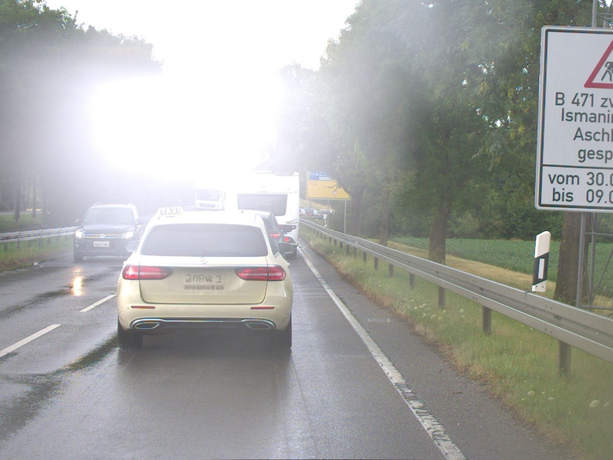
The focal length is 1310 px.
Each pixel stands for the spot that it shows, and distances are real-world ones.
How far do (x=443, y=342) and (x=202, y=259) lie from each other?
125 inches

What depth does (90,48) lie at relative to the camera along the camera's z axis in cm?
7067

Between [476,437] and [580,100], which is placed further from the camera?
[580,100]

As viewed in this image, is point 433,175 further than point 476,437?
Yes

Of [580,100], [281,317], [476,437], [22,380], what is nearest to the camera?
[476,437]

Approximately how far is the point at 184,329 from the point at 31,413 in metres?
3.45

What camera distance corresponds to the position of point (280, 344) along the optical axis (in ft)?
42.4

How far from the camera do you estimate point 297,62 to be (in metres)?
79.5

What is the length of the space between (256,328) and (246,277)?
512 mm

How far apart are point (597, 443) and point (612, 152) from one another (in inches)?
416

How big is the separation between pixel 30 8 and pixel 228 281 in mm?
54172

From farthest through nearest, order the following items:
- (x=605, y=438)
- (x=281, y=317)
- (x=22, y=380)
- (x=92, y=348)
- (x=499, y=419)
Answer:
(x=92, y=348), (x=281, y=317), (x=22, y=380), (x=499, y=419), (x=605, y=438)

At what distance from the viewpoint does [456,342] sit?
14.2 meters

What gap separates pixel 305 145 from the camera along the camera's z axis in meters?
79.6

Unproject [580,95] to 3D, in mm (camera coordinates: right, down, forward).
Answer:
(3726, -1811, 17843)

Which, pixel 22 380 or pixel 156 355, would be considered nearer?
pixel 22 380

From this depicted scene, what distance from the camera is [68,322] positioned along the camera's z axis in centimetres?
1729

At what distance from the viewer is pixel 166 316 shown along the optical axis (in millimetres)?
12822

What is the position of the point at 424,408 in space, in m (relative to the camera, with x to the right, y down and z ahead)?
(0.90, 1.35, 10.05)

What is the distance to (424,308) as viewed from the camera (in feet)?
58.2

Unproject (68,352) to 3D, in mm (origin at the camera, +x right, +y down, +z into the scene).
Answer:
(-2458, 1258, 13529)

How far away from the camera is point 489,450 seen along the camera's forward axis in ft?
27.1

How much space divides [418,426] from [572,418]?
1.07m
